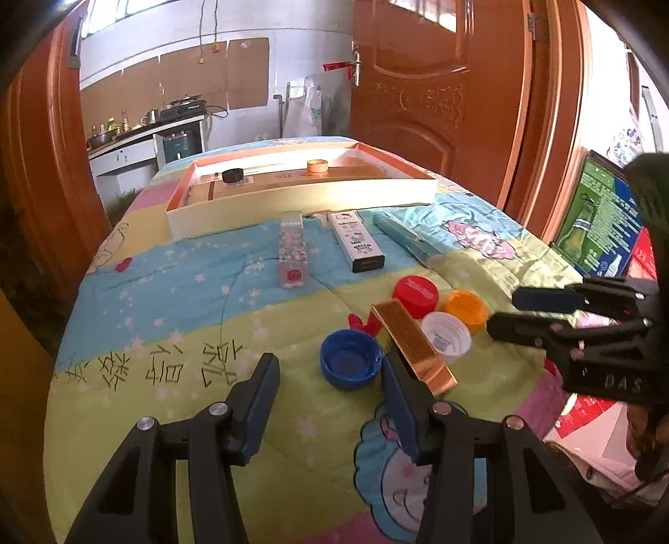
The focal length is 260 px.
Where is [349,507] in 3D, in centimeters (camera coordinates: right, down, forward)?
(0.7, 8.7, 7.7)

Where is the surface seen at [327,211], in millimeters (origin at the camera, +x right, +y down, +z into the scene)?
(-5, -83, 251)

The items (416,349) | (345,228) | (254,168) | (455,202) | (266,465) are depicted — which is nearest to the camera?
(266,465)

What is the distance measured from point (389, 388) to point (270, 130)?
7.367ft

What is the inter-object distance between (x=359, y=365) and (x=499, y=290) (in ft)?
0.446

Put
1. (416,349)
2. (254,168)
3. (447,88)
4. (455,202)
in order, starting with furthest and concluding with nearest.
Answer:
1. (447,88)
2. (254,168)
3. (455,202)
4. (416,349)

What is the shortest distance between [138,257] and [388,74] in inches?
39.67

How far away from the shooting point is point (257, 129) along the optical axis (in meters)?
1.737

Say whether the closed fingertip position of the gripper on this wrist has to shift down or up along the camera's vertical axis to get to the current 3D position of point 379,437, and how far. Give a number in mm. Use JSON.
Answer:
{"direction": "down", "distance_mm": 30}

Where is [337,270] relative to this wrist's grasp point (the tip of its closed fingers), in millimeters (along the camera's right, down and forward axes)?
(4, -50, 55)

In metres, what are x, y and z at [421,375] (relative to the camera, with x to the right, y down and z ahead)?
(0.039, 0.036, 0.105)

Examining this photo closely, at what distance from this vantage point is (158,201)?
29.2 centimetres

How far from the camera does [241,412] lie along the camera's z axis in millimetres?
74

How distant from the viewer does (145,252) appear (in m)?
0.198

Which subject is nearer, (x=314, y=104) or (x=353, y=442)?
(x=353, y=442)

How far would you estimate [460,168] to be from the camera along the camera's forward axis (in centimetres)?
61.1

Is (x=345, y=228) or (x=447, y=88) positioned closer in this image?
(x=345, y=228)

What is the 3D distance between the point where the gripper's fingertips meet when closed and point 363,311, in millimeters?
41

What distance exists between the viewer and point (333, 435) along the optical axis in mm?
101

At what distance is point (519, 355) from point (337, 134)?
1.774 meters

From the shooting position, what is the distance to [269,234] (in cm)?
21.9

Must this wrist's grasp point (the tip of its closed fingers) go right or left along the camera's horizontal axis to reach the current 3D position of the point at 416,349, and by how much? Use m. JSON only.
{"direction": "right", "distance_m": 0.040}

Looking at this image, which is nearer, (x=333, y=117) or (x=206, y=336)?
(x=206, y=336)

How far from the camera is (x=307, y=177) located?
31.5 cm

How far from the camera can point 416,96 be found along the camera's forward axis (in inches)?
25.03

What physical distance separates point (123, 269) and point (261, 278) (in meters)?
0.143

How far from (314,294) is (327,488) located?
0.116 meters
